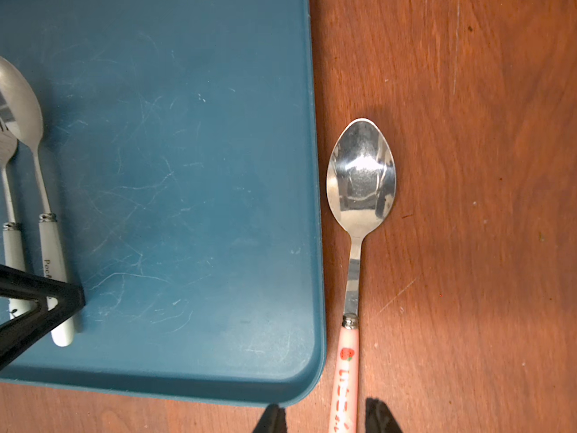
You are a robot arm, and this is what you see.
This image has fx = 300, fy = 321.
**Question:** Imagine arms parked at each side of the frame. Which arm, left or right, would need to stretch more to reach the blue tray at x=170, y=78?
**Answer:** right

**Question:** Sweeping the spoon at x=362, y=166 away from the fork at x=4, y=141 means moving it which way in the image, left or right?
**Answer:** right

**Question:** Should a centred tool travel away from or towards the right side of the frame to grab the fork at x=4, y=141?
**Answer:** away from

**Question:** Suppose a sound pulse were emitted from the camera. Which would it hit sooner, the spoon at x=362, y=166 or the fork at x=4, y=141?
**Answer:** the spoon

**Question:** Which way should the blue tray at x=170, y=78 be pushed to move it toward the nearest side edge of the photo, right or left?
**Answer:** left

